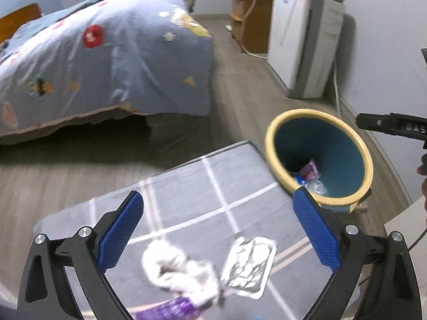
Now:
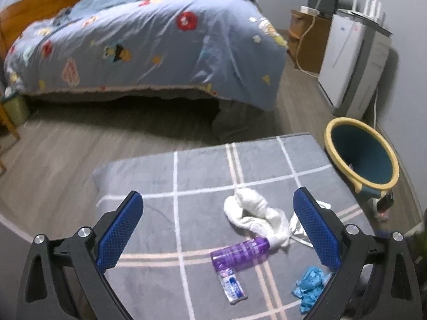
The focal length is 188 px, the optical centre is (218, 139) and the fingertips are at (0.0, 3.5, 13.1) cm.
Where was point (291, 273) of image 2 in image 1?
out of view
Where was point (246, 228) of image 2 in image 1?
[167, 287]
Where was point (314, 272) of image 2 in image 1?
out of view
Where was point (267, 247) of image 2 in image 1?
[191, 308]
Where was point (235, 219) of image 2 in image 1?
[153, 278]
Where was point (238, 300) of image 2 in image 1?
out of view
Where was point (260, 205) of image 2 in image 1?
[177, 262]
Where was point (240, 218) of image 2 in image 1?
[158, 277]
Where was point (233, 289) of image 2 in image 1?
out of view
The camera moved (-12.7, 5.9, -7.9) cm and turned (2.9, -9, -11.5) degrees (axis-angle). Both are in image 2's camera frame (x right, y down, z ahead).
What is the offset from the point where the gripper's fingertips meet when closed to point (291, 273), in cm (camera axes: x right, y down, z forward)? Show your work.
Match in image 1: out of view, so can't triangulate
Estimated depth ≈ 22.8 cm
Right of the camera ≈ 11.6 cm
Down from the camera ≈ 21.6 cm
Offset = (right, down, depth) − fingertips = (11.6, 21.6, 22.8) − (0.0, 3.5, 13.1) = (11.6, 18.1, 9.7) cm
Is that point where the fingertips would close? no
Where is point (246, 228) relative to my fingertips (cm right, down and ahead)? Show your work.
Match in image 1: (167, 287)
Lens distortion: too large to triangulate
Estimated depth ≈ 27.8 cm
Right of the camera ≈ 4.5 cm
Down from the camera ≈ 14.5 cm
Offset = (right, down, depth) − fingertips = (4.5, 14.5, 27.8) − (0.0, 3.5, 13.1) = (4.5, 11.0, 14.7) cm
Is that point where the fingertips would close? no
